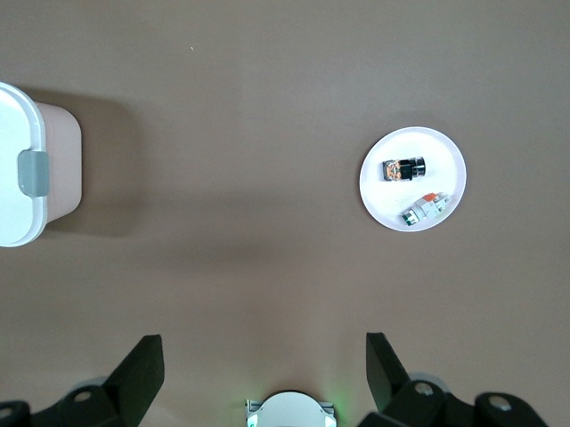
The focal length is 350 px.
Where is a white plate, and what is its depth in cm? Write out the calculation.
Pixel: (386, 199)
Edge pixels: (360, 179), (466, 179)
Span in pixels = 466 - 360 = 106 px
True span ≈ 18.5 cm
Depth = focal length × true span / span in pixels = 350 × 18.5 / 106 = 61.1 cm
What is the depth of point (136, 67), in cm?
59.4
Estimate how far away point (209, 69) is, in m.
0.59
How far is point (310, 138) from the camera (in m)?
0.61
